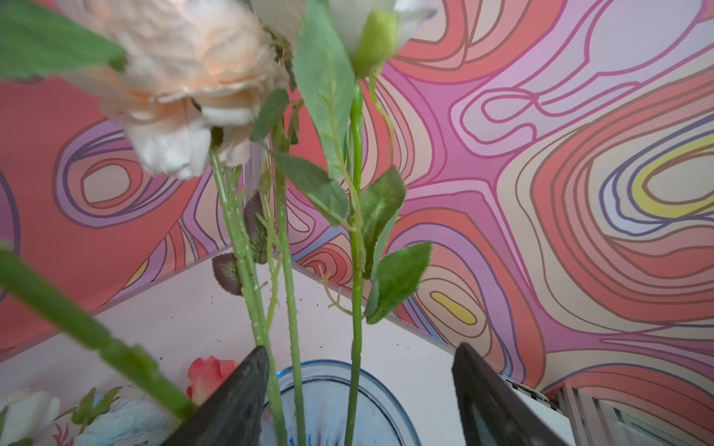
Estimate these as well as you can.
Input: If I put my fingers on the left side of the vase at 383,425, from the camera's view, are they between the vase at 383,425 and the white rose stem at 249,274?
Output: yes
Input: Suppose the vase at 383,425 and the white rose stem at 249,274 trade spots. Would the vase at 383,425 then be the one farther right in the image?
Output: no
